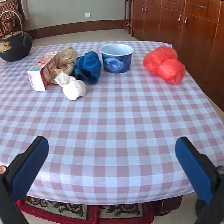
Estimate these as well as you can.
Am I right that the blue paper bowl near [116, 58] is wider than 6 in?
No
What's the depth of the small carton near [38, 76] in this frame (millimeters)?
The camera sees the small carton near [38, 76] at a depth of 294 mm.
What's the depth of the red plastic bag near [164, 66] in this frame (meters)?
The red plastic bag near [164, 66] lies at roughly 0.314 m from the camera.
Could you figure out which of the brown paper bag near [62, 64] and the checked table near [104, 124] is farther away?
Looking at the brown paper bag near [62, 64] and the checked table near [104, 124], the one further back is the brown paper bag.
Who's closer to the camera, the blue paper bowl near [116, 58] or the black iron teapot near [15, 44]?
Checking the blue paper bowl near [116, 58] against the black iron teapot near [15, 44], the one with less depth is the blue paper bowl.
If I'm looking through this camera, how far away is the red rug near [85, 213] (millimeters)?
The distance between the lens and the red rug near [85, 213] is 372 mm.
